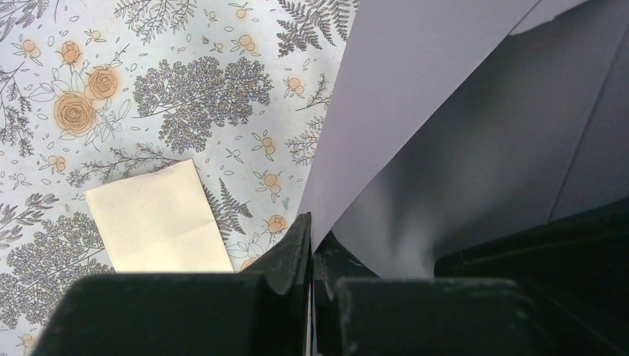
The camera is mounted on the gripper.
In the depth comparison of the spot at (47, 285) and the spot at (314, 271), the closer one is the spot at (314, 271).
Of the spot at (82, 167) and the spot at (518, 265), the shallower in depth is the spot at (518, 265).
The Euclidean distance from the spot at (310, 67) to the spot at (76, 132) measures 23 centimetres.
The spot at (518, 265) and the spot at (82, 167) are 36 centimetres apart.
